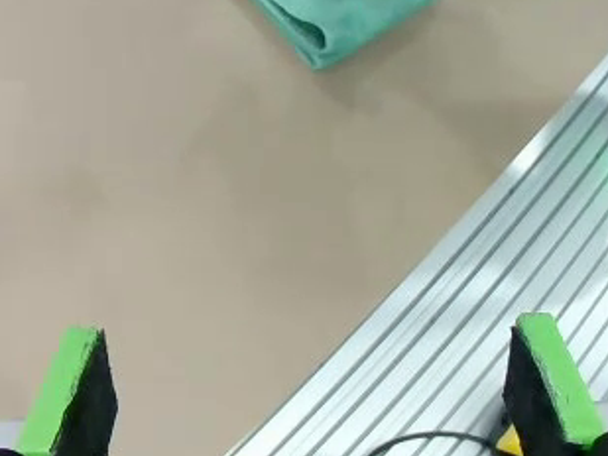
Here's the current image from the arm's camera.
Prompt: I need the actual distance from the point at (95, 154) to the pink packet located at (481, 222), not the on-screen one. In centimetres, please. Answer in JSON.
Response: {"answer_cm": null}

Prompt: Tell me how far it is between the point at (211, 136) and the ribbed metal rail located at (547, 230). In centimetres, please. Answer in JSON.
Response: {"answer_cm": 45.5}

